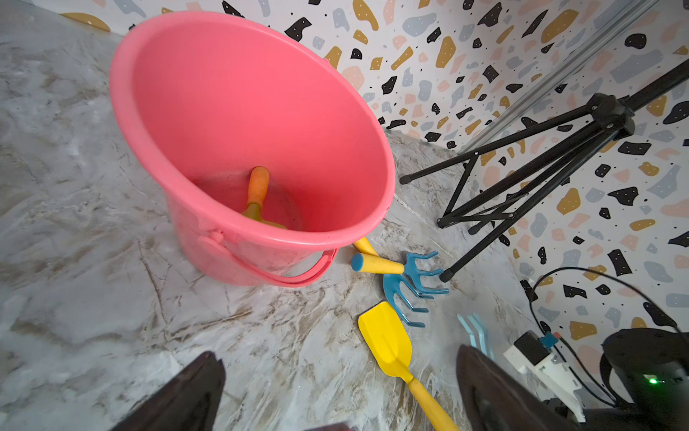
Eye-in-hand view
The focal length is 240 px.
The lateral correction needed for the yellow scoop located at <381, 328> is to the right.
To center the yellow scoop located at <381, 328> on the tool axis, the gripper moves 61 mm right and 200 mm down.
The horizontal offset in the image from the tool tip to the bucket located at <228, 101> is 116 mm left.
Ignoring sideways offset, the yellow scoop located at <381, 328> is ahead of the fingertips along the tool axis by 190 mm.
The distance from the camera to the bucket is 250 mm.
